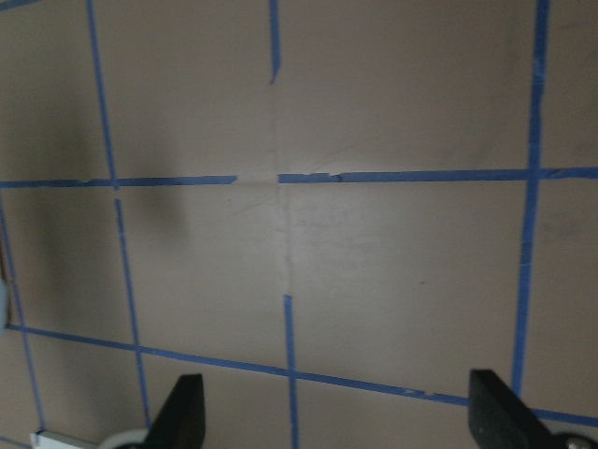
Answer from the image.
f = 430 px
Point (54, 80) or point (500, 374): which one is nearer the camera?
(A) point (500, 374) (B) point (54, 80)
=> A
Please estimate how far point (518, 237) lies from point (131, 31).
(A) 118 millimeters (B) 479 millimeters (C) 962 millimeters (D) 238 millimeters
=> B
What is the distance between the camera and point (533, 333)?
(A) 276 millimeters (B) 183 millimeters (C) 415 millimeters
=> C
